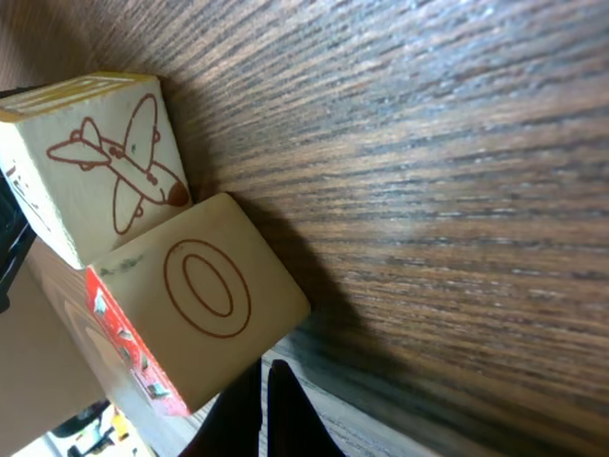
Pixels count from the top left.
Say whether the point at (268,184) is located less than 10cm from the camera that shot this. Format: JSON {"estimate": true}
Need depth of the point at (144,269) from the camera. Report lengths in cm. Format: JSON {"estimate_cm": 6.7}
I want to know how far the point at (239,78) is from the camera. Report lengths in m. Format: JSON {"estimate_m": 0.064}
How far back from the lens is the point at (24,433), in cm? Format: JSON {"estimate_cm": 51.4}
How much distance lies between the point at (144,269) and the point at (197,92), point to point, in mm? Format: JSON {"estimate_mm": 33}
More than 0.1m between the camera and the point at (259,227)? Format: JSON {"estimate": false}
